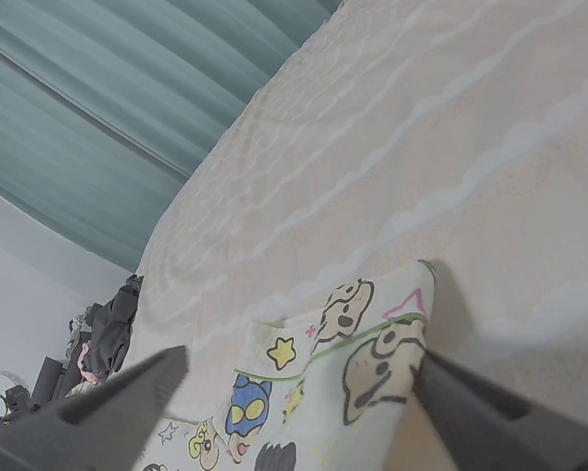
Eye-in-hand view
Pixel <219, 77> is how far from the camera? (Unit: cm)
around 117.6 cm

What's the range from the camera to pixel <507, 287>? (Unit: cm)
around 9.1 cm

Determine whether pixel <196, 338> is located at a distance greater than 50 cm from the camera. (Y/N)
N

In three-dimensional space, how far apart are pixel <507, 287> and pixel <219, 77>? (Unit: cm)
around 141.8 cm

Length of the straight line joining pixel <146, 93> and pixel <196, 338>? (Unit: cm)
around 143.6 cm

